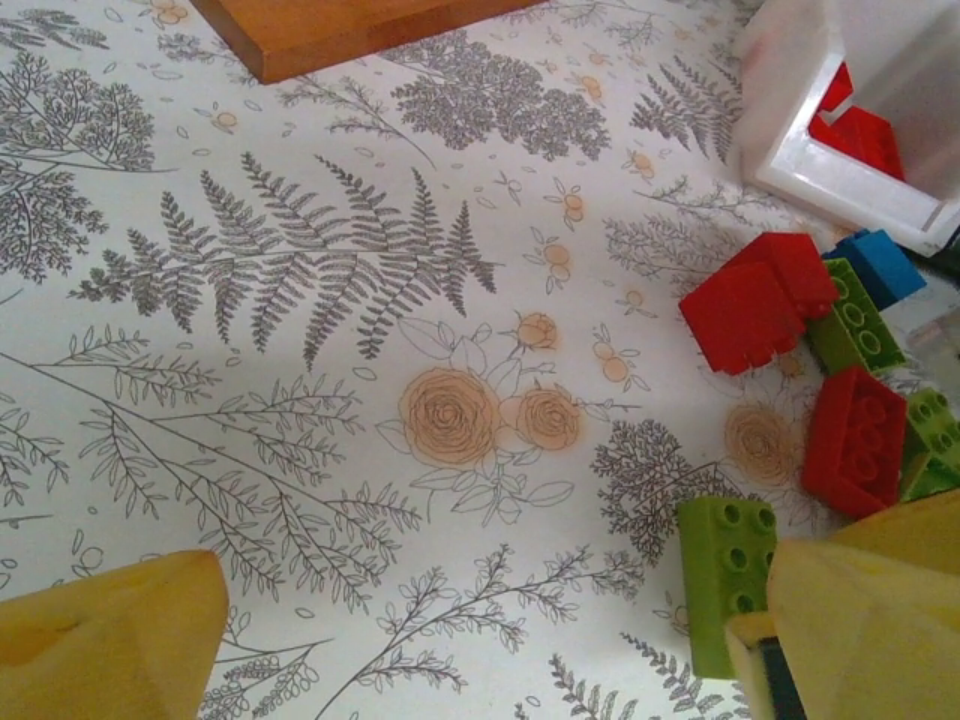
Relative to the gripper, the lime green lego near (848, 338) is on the right.
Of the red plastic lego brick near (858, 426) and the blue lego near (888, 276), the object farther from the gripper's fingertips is the blue lego.
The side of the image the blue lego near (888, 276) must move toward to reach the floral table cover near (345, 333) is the left.
